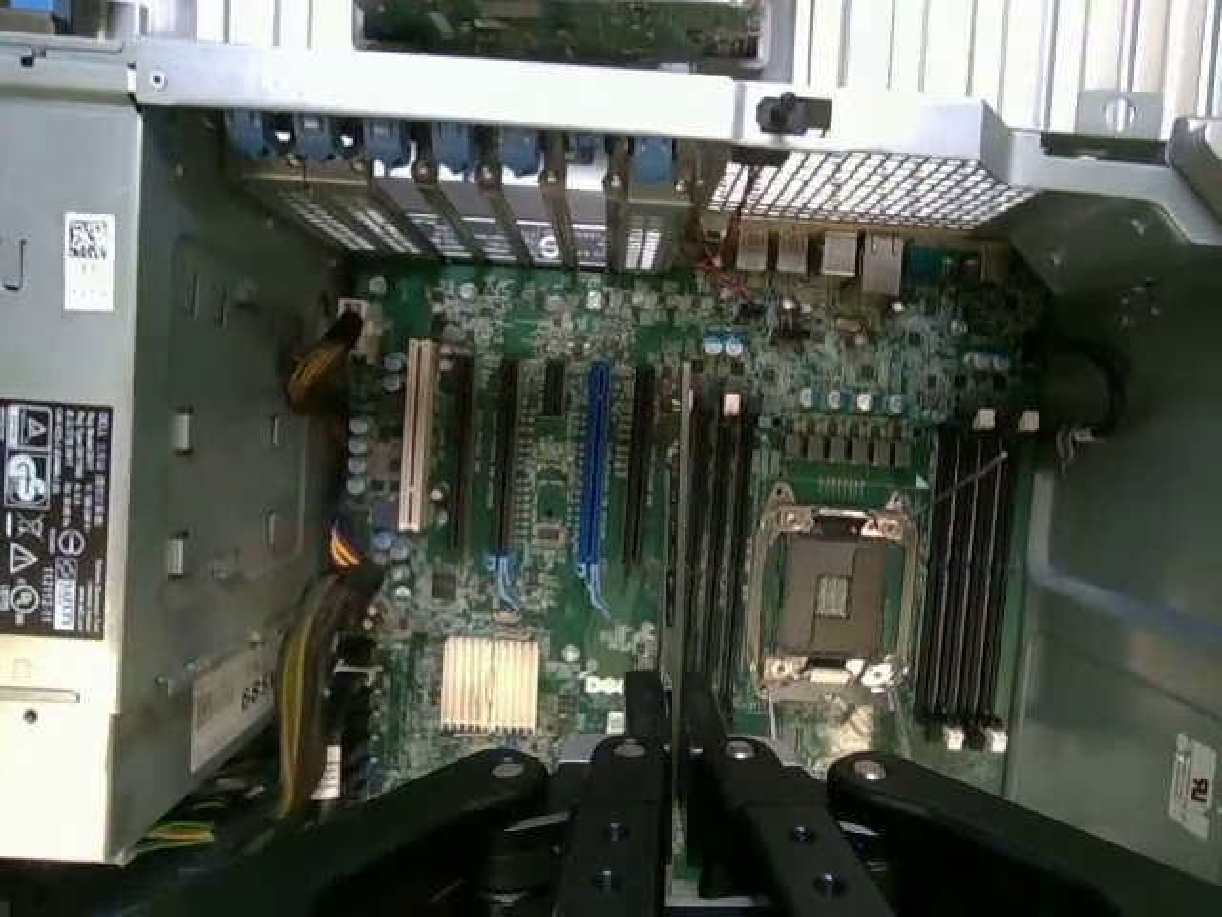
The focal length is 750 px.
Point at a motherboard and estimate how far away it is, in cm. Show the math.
Pixel: (569, 520)
Edges: (347, 520), (1023, 516)
Span in pixels = √((1023 − 347)² + (520 − 516)²) = 676 px
Real span ≈ 31.4 cm
Distance from the camera = focal length × real span / span in pixels = 750 × 31.4 / 676 = 34.8 cm
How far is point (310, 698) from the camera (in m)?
0.27
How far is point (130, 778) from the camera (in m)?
0.22
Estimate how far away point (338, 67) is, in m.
0.20
